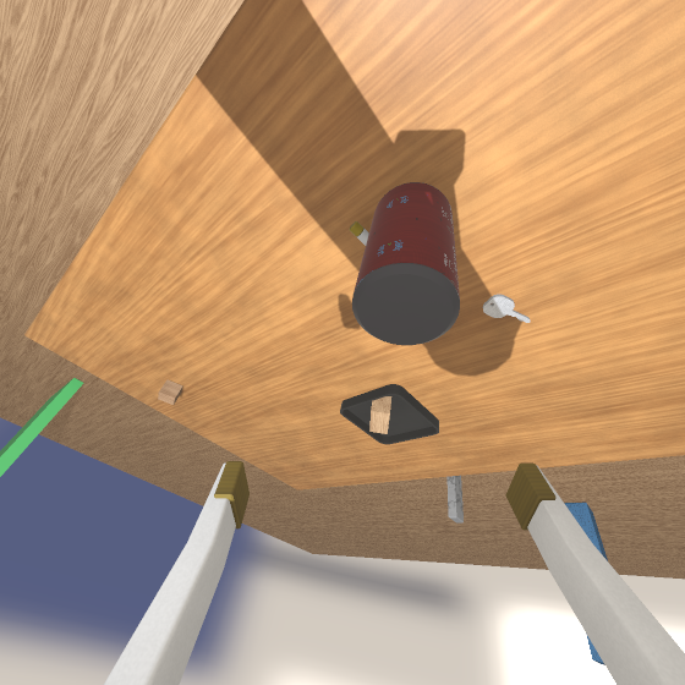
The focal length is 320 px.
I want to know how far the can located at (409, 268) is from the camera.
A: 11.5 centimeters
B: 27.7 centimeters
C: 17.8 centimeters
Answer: C
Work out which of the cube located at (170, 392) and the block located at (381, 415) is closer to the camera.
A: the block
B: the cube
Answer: A
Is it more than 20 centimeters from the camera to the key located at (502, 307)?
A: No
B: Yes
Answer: B
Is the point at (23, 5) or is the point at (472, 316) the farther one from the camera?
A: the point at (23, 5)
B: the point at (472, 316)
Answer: A
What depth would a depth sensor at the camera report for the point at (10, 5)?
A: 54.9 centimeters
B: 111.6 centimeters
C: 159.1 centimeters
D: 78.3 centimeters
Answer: D
